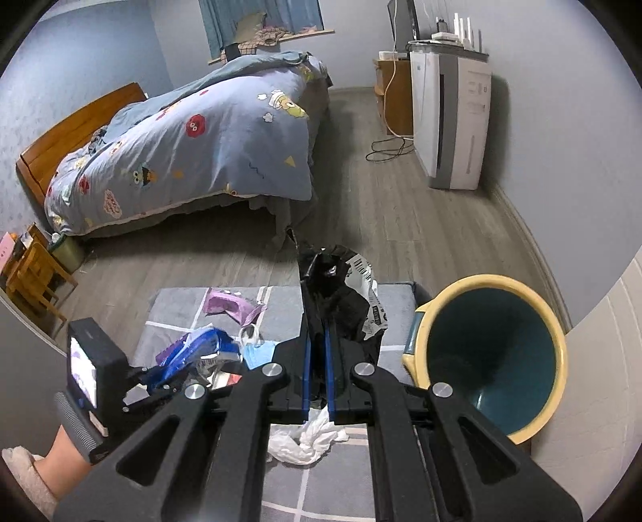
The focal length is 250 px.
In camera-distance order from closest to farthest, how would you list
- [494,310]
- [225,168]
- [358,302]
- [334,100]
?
[358,302] < [494,310] < [225,168] < [334,100]

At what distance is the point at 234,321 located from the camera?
1.295 feet

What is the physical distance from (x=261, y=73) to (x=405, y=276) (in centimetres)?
81.1

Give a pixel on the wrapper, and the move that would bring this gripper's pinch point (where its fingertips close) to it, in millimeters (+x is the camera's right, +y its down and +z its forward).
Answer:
(201, 346), offset (-149, 69, 149)

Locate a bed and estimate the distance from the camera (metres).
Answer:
(192, 152), 0.653 metres

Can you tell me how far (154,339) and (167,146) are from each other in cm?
62.5

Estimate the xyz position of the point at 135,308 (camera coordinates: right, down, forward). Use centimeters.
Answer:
(-70.1, 17.5, 75.7)

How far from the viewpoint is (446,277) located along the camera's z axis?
0.637m

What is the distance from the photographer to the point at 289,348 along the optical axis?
95 mm

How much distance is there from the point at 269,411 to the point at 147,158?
966mm

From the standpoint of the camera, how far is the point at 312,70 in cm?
99.2

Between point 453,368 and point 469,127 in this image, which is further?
point 469,127

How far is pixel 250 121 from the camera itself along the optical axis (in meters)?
0.574

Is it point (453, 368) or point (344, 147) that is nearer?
point (453, 368)

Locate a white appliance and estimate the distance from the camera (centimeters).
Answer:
[452,119], 67.9 centimeters

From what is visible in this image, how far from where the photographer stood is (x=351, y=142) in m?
1.339

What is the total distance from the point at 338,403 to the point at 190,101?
3.048 feet

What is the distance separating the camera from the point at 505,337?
0.347 meters

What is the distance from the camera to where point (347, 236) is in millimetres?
812

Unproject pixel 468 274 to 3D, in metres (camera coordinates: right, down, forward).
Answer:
(0.441, 0.031, 0.630)

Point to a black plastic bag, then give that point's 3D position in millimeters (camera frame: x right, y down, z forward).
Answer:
(344, 304), at (14, 21, 125)
